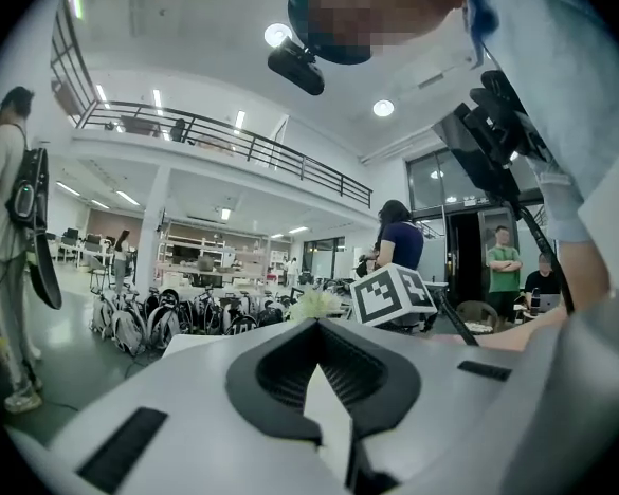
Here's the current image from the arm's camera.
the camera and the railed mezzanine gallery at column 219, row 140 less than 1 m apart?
No

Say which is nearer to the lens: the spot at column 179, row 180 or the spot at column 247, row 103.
spot at column 179, row 180

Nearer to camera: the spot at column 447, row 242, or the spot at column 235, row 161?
spot at column 235, row 161

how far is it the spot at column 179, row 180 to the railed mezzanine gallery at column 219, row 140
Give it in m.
1.09

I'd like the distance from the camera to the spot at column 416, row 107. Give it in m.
2.81

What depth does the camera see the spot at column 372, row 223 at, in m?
4.57

